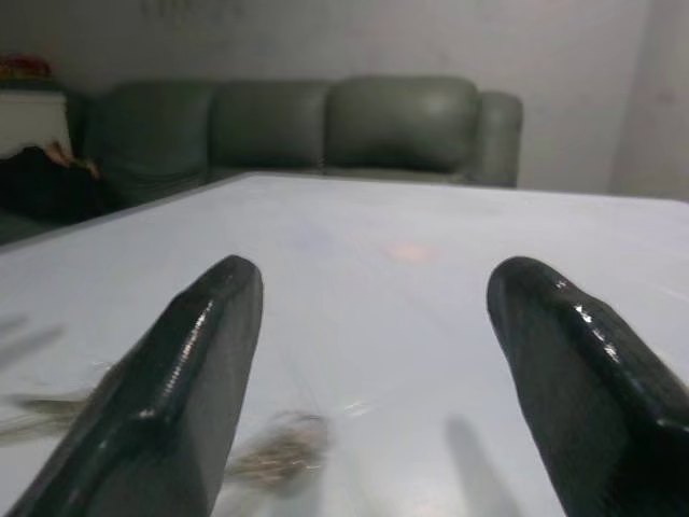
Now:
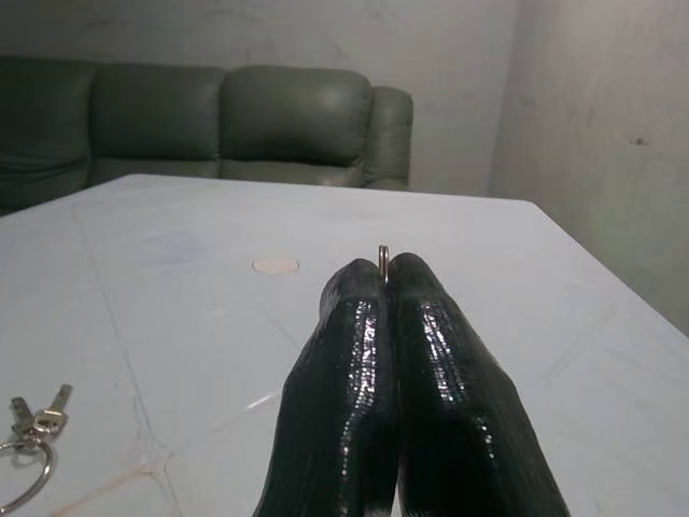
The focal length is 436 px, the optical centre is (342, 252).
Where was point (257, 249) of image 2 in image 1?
[392, 236]
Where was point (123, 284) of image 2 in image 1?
[270, 262]
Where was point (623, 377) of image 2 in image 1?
out of view
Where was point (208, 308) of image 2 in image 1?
[358, 285]
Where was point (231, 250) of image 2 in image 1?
[366, 236]
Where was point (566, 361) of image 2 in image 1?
out of view
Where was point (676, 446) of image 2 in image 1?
out of view
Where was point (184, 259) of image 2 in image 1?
[322, 242]
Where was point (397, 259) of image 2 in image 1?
on the gripper
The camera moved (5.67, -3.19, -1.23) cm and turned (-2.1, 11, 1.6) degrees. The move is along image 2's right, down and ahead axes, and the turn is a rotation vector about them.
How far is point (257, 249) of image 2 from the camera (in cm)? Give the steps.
Same point in image 1: (392, 236)
Lens distortion: small
With the camera's turn undone = (392, 236) rotated by (2.1, -11, -1.6) degrees = (307, 220)
Shift in x = 307 - 257 = 50 px
Pixels from centre = 307 - 342 = -35 px
Depth = (focal length * move right - pixels from centre * move ahead) / shift = (436 * 5.67 - (-35) * (-1.23)) / 50 = (2472.12 - 43.05) / 50 = 2429.07 / 50 = 48.6 cm
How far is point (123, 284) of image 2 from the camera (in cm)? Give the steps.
Same point in image 1: (270, 262)
Lens distortion: small
With the camera's turn undone = (270, 262) rotated by (2.1, -11, -1.6) degrees = (180, 249)
Shift in x = 180 - 123 = 57 px
Pixels from centre = 180 - 342 = -162 px
Depth = (focal length * move right - pixels from centre * move ahead) / shift = (436 * 5.67 - (-162) * (-1.23)) / 57 = (2472.12 - 199.26) / 57 = 2272.86 / 57 = 39.9 cm
